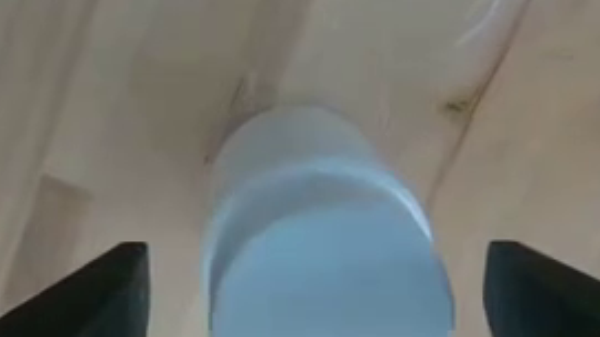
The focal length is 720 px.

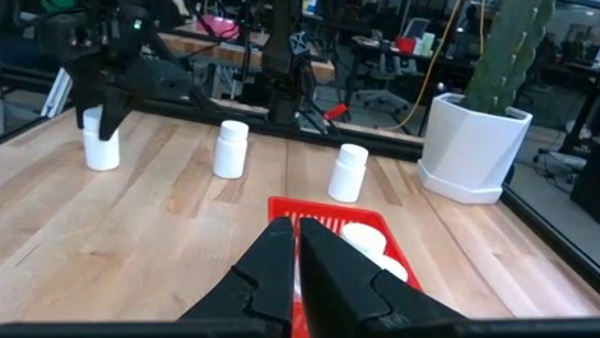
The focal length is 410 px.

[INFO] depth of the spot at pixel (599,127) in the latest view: 374.9 cm
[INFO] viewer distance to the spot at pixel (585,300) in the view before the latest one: 8.6 cm
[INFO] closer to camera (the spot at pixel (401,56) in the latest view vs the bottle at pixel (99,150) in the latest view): the bottle at pixel (99,150) in the latest view
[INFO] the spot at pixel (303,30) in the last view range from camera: 70.5 cm
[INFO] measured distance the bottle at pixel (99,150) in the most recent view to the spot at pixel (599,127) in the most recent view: 431.3 cm
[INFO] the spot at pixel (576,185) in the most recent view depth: 330.4 cm
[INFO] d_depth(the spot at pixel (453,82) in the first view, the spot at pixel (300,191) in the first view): 6.2 cm
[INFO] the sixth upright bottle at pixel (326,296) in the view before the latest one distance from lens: 10.4 cm
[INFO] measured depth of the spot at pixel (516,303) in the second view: 42.8 cm
